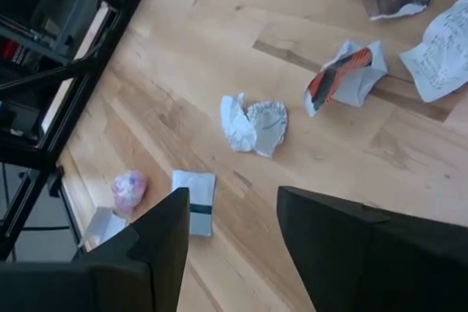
Prompt: Can you tell how far the white paper scrap at pixel (456, 56) is from the camera? Answer in a sentence.
Response: The camera sees the white paper scrap at pixel (456, 56) at a depth of 7.8in.

Prompt: The white paper scrap at pixel (456, 56): lateral and vertical shift needed to align the TCP? Answer in a sentence.
Response: The lateral and vertical move bringing the gripper in line with the white paper scrap at pixel (456, 56) is 6.1in to the right and 1.7in up.

